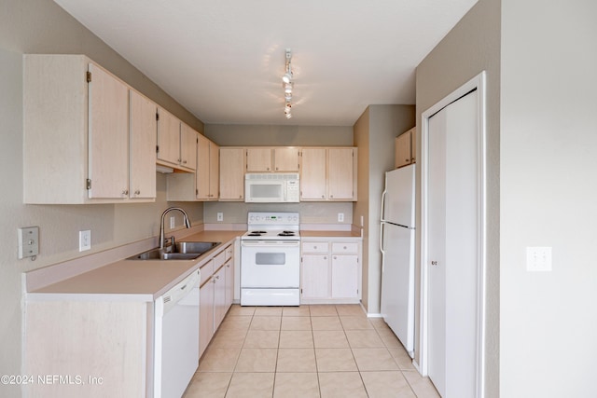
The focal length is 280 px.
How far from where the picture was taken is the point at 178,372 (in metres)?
1.80

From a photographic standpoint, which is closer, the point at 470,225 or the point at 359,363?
the point at 470,225

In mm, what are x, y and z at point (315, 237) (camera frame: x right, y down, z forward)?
(230, 509, 3773)

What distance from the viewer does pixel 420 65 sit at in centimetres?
236

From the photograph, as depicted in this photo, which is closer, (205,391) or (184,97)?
(205,391)

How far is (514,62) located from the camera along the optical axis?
1390 mm

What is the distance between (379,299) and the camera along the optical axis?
3.39 meters

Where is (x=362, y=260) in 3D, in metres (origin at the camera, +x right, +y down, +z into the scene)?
(0.84, 0.81, 3.71)

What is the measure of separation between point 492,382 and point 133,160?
7.92ft

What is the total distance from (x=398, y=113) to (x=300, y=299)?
8.70 feet

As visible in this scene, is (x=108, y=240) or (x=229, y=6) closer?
(x=229, y=6)

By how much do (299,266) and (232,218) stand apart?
1346mm

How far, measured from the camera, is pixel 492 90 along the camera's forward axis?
146 cm

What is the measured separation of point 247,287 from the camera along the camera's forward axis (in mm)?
3668

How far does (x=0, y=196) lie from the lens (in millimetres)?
1336

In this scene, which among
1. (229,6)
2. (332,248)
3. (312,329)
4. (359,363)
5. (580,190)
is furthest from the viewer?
(332,248)

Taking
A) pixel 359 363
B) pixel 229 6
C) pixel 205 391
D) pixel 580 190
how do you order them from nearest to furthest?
pixel 580 190 < pixel 229 6 < pixel 205 391 < pixel 359 363

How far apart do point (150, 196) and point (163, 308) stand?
853 mm

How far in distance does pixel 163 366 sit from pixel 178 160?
5.64 feet

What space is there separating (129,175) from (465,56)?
7.22 ft

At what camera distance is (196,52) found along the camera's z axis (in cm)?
219

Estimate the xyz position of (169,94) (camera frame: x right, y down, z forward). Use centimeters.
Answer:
(-140, -113, 308)

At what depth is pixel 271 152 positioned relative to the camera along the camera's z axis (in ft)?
13.4
